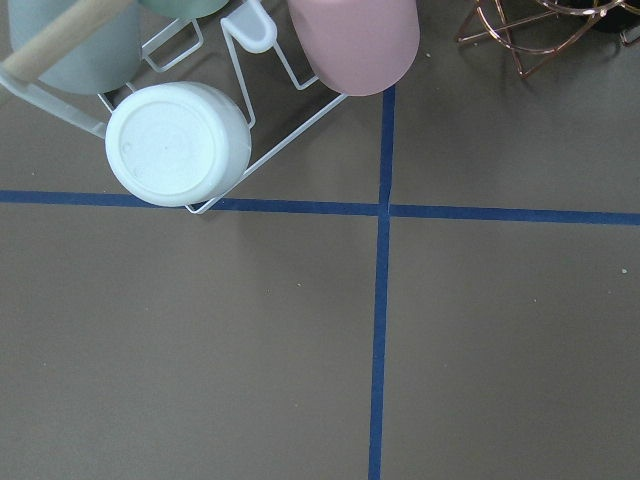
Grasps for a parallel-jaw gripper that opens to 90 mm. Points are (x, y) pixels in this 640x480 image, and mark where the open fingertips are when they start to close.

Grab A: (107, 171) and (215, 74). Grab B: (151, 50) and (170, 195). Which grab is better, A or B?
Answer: A

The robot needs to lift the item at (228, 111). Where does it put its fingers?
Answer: [[147, 221], [226, 79]]

